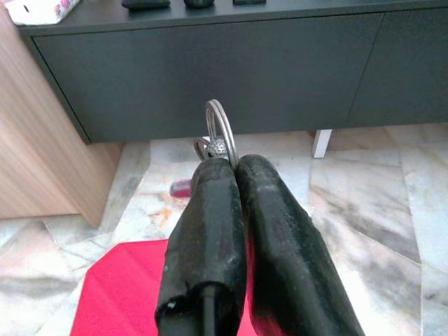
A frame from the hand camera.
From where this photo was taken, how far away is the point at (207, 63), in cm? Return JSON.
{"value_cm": 68.3}

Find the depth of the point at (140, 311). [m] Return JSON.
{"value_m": 0.330}

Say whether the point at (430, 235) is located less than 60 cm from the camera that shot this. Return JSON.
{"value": false}

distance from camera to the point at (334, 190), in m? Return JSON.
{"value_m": 0.967}

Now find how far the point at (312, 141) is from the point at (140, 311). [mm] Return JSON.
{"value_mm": 958}

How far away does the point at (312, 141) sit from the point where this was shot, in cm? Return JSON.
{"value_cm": 112.8}

